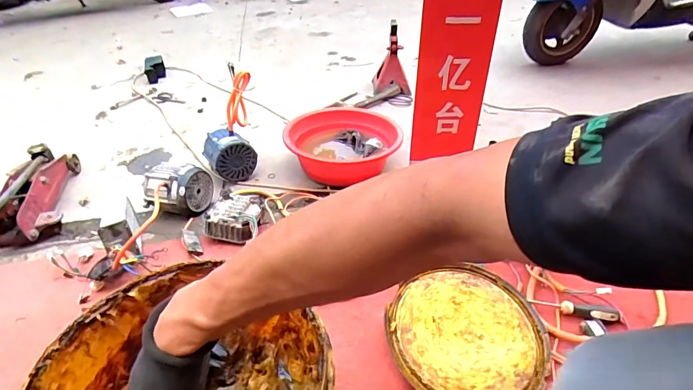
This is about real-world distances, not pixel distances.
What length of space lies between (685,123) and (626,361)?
12.3 cm

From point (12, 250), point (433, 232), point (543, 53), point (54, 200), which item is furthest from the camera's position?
point (543, 53)

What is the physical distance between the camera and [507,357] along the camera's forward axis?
717 millimetres

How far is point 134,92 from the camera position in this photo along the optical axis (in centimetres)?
202.4

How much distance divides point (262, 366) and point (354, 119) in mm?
1016

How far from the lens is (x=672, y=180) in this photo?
17.8 cm

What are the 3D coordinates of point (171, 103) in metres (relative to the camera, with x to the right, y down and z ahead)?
(-0.823, -0.430, 1.894)

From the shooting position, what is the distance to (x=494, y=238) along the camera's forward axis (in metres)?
0.235

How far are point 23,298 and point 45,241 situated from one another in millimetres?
256

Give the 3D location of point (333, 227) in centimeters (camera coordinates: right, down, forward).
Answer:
(-0.9, 2.2, 27.4)

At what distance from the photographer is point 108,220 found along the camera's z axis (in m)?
1.083

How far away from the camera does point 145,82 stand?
2193 millimetres

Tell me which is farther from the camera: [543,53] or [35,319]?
[543,53]

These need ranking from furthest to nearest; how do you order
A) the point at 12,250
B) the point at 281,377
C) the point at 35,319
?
the point at 12,250
the point at 35,319
the point at 281,377

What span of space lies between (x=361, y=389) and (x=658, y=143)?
63.9cm

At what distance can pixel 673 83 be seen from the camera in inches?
71.96

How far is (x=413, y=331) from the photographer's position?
73.8cm

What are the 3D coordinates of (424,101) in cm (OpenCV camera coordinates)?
(28.4, -33.9, 145.8)

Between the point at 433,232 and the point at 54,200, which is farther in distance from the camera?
the point at 54,200

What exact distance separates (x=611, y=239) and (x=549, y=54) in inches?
77.21

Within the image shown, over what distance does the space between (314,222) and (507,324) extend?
61.7 cm

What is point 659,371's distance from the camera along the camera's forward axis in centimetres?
19.6
